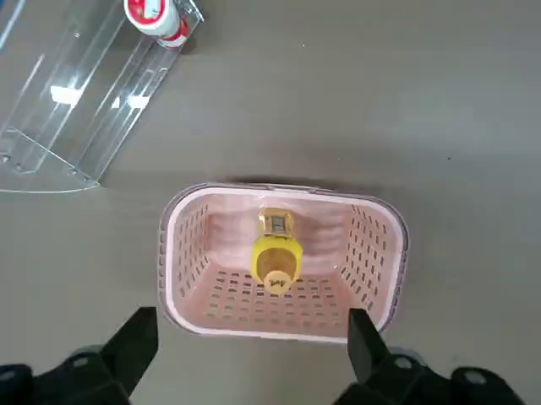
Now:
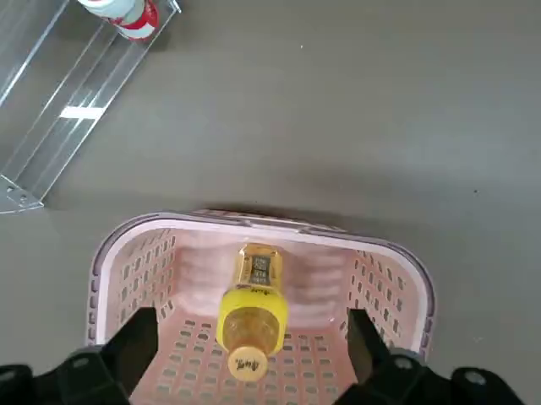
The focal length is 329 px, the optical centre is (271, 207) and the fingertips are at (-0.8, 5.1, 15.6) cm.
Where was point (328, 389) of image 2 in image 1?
[333, 313]
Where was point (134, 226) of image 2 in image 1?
[192, 192]
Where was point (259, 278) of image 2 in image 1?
[278, 230]
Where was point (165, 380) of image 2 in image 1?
[211, 309]
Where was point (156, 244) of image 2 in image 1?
[197, 209]
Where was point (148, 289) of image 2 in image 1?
[192, 245]
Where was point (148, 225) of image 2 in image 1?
[200, 192]
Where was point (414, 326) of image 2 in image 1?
[393, 257]
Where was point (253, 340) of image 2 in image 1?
[280, 268]
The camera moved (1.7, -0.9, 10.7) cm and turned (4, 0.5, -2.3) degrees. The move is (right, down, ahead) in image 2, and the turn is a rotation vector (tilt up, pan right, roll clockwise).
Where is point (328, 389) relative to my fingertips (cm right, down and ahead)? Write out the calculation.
Same point in image 1: (333, 313)
Lens distortion: small
Without the rotation = (333, 313) rotated by (-4, -0.5, 2.3) degrees = (327, 341)
Shift in y = 341 − 389 = -48 px
Pixels from centre = 341 − 207 = 134 px
Depth = (focal length × move down − pixels from centre × move ahead) / shift = (329 × (-0.9) − 134 × 10.7) / (-48) = (-296.1 − 1433.8) / (-48) = -1729.9 / (-48) = 36.0 cm
Right of the camera ≈ 6.2 cm
Down from the camera ≈ 20.2 cm
From the fingertips = (right, down, depth) − fingertips = (6.2, 20.2, 36.0) − (-0.8, 5.1, 15.6) = (7.0, 15.1, 20.4) cm
Between the fingers? no
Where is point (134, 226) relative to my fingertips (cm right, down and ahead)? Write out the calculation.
Same point in image 1: (192, 192)
Lens distortion: small
Without the rotation = (192, 192) rotated by (-4, -0.5, 2.3) degrees = (189, 212)
Shift in x = 189 − 134 = 55 px
Pixels from centre = 189 − 271 = -82 px
Depth = (focal length × move right − pixels from centre × move ahead) / shift = (329 × 1.7 − (-82) × 10.7) / 55 = (559.3 − (-877.4)) / 55 = 1436.7 / 55 = 26.1 cm
Right of the camera = (x − centre x) × depth / focal length = (134 − 271) × 26.1 / 329 = -10.9 cm
Down from the camera = (y − centre y) × depth / focal length = (226 − 207) × 26.1 / 329 = 1.5 cm
From the fingertips = (right, down, depth) − fingertips = (-10.9, 1.5, 26.1) − (-0.8, 5.1, 15.6) = (-10.1, -3.6, 10.5) cm
Between the fingers? no
